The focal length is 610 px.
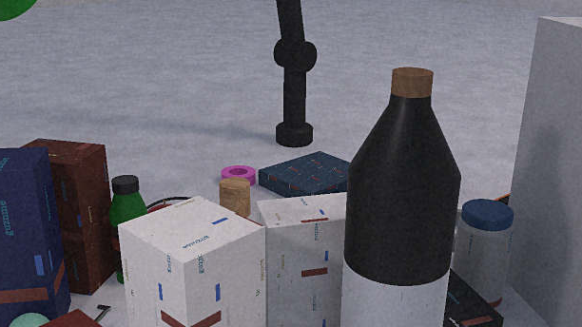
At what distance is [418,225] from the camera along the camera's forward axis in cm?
43.9

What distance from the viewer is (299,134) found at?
3.908 ft

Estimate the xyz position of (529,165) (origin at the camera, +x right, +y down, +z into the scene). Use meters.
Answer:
(0.274, 0.003, 0.684)

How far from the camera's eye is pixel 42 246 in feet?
2.00

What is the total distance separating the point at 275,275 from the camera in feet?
1.74

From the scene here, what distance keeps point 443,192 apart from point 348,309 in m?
0.13

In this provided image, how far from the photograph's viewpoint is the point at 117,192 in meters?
0.70

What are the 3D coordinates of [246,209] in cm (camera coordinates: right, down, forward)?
(-6.6, 6.9, 90.7)

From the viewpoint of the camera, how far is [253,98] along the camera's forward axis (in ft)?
5.07

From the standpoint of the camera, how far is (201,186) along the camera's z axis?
1020 millimetres

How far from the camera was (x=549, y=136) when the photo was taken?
644mm

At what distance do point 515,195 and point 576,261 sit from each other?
12.5 centimetres

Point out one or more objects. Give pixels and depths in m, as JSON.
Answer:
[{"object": "jar", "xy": [484, 247], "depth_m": 0.654}, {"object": "box", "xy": [15, 234], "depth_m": 0.600}]
